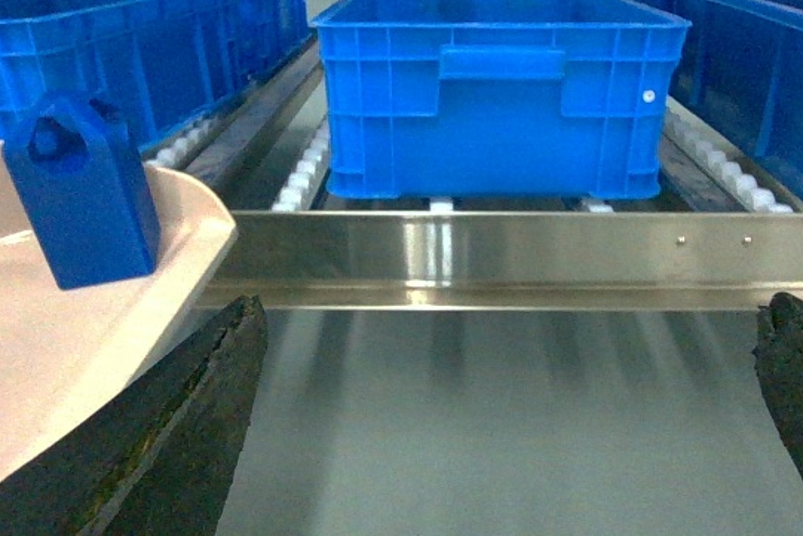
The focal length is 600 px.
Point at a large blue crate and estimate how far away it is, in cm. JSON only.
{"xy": [472, 86], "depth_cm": 50.6}
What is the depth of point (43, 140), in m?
0.255
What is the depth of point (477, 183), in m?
0.551
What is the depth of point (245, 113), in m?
0.795
